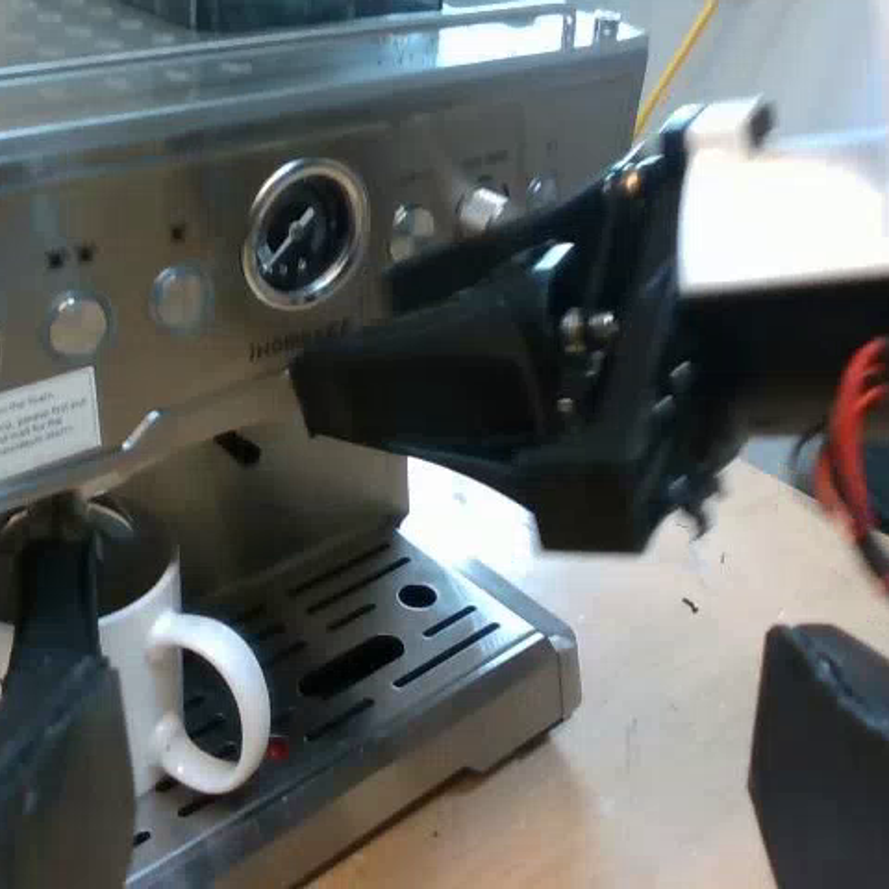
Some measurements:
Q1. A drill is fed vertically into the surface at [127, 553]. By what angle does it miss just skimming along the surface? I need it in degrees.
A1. 65

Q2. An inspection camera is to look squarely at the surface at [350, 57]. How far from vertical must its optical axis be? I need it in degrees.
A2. 17

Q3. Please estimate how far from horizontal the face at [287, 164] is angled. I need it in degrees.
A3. 84

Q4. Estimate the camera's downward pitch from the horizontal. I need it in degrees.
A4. 32

